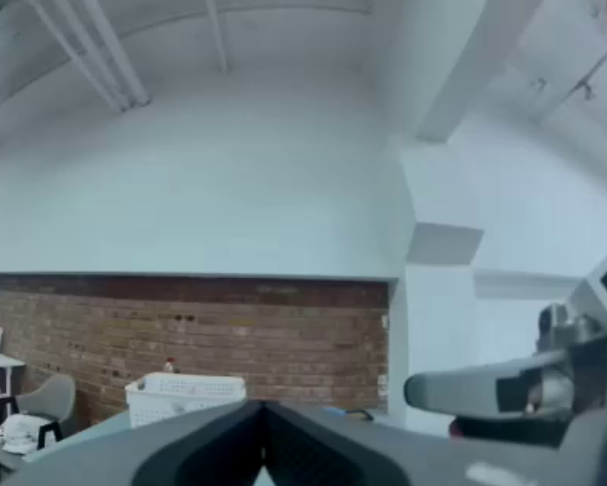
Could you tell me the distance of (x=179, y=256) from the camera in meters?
1.06

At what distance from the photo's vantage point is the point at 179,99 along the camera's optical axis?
151.5cm

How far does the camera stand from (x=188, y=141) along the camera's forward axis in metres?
1.35

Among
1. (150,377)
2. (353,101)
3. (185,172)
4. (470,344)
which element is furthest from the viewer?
(353,101)

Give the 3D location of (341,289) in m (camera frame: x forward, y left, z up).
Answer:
(1.236, -0.205, -0.242)

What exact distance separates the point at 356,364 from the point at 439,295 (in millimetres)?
538

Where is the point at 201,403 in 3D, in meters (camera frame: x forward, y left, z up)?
(0.487, 0.266, -0.429)

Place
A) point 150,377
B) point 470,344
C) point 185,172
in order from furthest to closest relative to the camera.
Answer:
point 185,172 > point 470,344 > point 150,377

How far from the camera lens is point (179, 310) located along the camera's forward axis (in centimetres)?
109.4

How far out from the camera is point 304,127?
4.768ft

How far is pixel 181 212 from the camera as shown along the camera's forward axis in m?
1.16

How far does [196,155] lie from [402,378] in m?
1.65

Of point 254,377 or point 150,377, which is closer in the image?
point 150,377

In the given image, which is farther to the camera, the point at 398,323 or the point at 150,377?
the point at 398,323

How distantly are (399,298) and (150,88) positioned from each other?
2.39 meters

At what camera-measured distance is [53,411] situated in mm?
582

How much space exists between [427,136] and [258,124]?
3.235ft

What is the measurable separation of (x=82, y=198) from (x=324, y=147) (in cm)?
159.5

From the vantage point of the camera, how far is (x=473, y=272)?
1.14m

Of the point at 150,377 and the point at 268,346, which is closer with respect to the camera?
the point at 150,377

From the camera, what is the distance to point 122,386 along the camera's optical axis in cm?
88.4

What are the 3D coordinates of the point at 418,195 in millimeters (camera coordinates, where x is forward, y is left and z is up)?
(1080, -533, 230)

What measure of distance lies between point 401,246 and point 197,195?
1.09 meters
